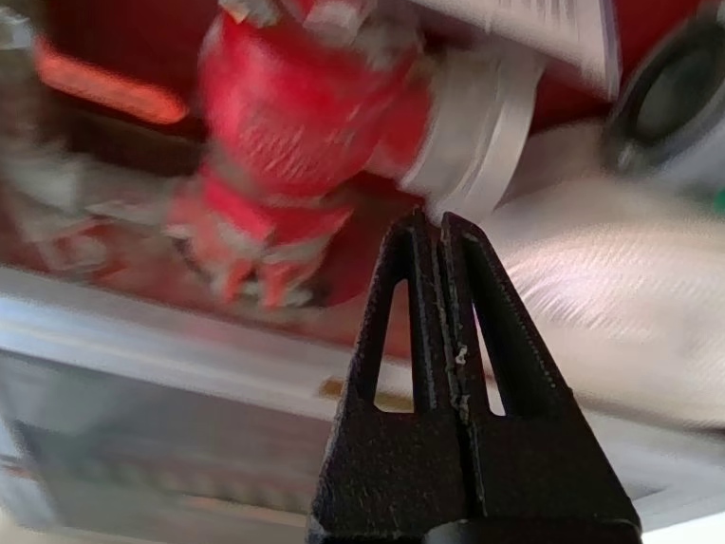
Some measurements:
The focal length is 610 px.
depth to point (603,365) (millimeters) = 424
point (221,107) observed depth (millimeters) = 287
point (301,416) to point (118,364) dist (millimeters) = 136
